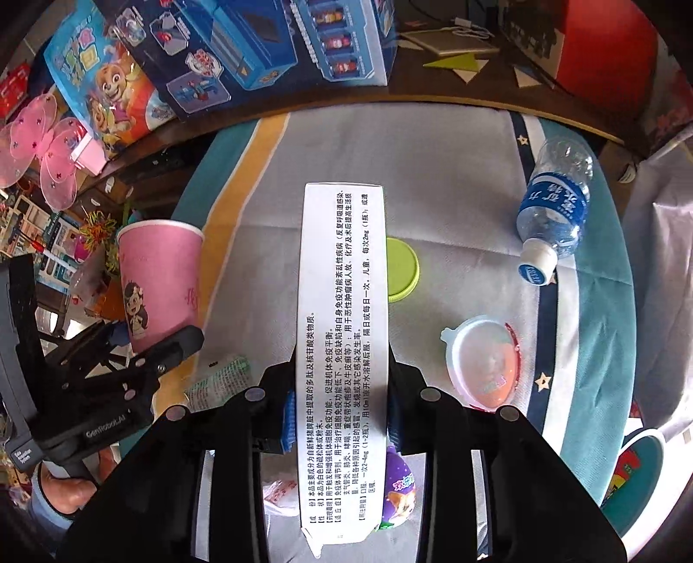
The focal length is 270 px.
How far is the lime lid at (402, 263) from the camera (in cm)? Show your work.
True size ≈ 4.8 cm
Endpoints: (402, 241), (404, 298)
Size in pixels = √((404 − 402)² + (298 − 241)²) = 57 px
Distance from the camera = focal length × true size / size in pixels = 270 × 4.8 / 57 = 22.7 cm
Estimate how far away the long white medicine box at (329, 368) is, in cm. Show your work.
True size ≈ 3.2 cm
Endpoints: (295, 368), (388, 369)
Size in pixels = √((388 − 295)² + (369 − 368)²) = 93 px
Distance from the camera = focal length × true size / size in pixels = 270 × 3.2 / 93 = 9.3 cm
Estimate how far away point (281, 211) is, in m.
0.28
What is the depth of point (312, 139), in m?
0.31
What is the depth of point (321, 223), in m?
0.10
